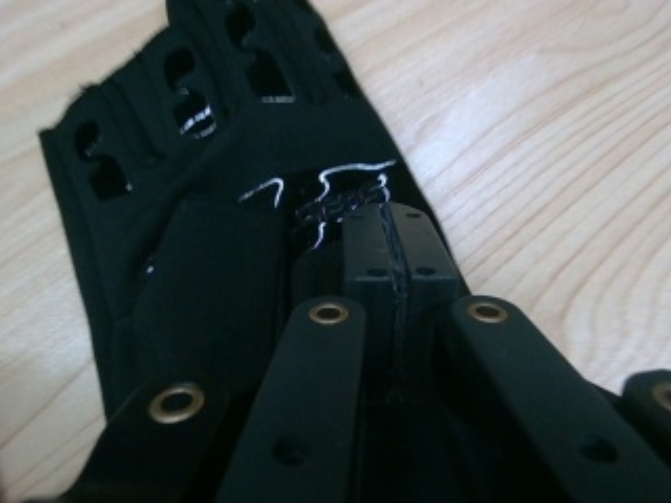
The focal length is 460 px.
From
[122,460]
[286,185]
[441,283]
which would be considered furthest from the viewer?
[286,185]

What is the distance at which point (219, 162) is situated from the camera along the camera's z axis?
0.131 meters

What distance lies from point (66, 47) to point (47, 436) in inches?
5.35

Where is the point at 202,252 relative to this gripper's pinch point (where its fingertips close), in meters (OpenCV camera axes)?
(-0.047, -0.002, 0.005)

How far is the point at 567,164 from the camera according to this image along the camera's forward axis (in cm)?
13.6

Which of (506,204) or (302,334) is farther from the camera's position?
(506,204)

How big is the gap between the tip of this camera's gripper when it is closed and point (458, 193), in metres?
0.039

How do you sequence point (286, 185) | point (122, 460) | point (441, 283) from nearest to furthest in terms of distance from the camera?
point (122, 460), point (441, 283), point (286, 185)

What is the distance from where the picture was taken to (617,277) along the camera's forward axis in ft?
0.402

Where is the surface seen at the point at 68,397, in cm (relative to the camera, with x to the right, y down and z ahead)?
(-7.3, 4.0, 12.6)

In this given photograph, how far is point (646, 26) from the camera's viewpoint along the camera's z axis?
15.1 centimetres

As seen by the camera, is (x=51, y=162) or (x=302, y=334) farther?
(x=51, y=162)

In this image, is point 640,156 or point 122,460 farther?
point 640,156

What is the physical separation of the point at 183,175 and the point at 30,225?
56 mm

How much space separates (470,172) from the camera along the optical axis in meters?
0.138

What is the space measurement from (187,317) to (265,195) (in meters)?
0.044

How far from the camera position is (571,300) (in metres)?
0.122

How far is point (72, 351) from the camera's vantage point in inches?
5.13

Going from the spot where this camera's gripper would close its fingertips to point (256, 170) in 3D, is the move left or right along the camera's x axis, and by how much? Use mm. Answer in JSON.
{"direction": "left", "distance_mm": 36}

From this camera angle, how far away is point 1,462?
0.399 ft

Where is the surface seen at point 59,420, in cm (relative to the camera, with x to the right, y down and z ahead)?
(-7.4, 4.5, 12.4)

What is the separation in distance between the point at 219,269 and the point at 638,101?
5.47 inches

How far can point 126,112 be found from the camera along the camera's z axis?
141 millimetres

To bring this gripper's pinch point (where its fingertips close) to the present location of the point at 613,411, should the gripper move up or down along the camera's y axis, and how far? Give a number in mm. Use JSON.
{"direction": "down", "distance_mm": 18}

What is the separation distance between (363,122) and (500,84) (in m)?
0.051

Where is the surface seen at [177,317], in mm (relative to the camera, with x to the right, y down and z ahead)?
(-34, 14, 99)

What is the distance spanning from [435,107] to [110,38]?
0.122 meters
